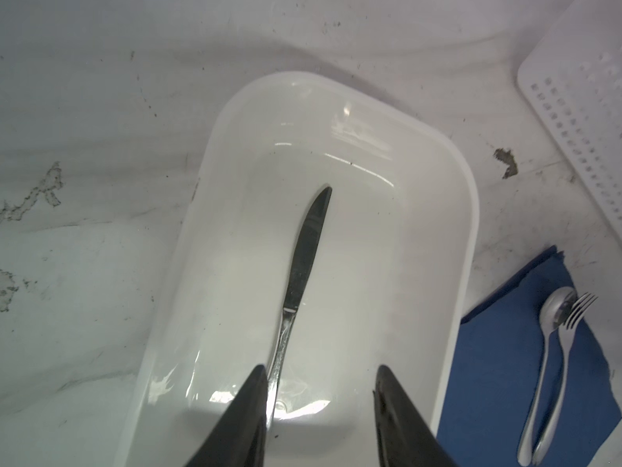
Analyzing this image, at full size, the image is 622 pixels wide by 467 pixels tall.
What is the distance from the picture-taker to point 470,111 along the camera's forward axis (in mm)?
240

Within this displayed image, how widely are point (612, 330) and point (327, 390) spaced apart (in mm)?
329

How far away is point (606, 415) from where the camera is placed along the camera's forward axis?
0.885 feet

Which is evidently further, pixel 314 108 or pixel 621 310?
pixel 621 310

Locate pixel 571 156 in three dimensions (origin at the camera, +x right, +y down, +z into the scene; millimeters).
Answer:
(260, -72, 248)

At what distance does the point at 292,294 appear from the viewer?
0.666 feet

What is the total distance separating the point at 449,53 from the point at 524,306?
9.28 inches

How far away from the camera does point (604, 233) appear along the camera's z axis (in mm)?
274

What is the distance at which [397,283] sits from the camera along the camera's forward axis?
0.732ft

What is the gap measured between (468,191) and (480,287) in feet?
0.398

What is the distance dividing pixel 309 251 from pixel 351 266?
3.7 centimetres

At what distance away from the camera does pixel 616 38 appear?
0.157 metres

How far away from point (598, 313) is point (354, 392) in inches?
11.28

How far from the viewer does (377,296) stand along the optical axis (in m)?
0.219

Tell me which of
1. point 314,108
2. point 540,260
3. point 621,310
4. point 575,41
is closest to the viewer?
point 314,108

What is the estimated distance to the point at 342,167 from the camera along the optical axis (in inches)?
8.44

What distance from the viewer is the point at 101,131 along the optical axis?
182mm

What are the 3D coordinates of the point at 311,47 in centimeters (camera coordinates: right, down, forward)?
(0.1, -13.9, 21.1)

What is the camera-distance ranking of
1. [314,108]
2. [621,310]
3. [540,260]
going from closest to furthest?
[314,108]
[540,260]
[621,310]

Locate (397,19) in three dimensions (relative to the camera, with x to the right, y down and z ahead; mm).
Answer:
(77, -175, 227)

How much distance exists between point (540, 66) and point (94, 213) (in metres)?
0.360

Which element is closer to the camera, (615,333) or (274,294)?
(274,294)
